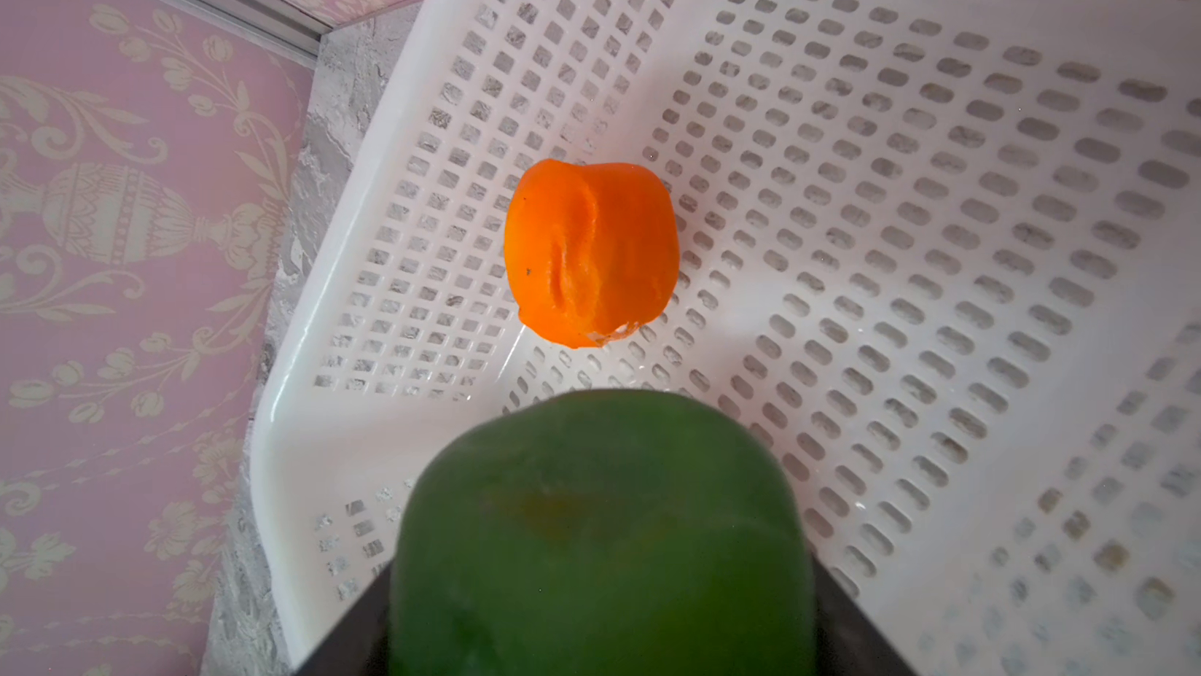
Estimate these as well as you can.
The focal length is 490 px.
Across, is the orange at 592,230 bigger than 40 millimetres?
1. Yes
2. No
1.
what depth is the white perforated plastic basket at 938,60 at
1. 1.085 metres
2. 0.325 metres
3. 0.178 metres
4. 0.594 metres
3.
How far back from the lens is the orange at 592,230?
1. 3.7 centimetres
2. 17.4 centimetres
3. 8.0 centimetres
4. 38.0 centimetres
2.
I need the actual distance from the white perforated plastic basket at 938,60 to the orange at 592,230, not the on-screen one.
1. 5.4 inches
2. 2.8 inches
1.
